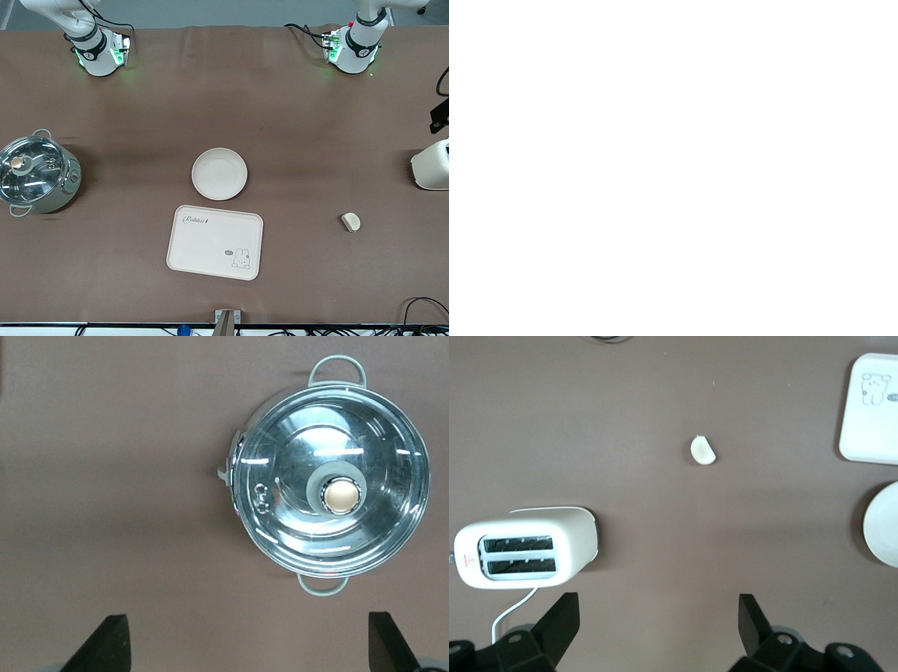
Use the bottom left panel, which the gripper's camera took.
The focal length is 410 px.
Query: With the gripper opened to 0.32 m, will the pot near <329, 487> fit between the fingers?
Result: Yes.
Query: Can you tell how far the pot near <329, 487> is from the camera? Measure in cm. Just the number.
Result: 45.1
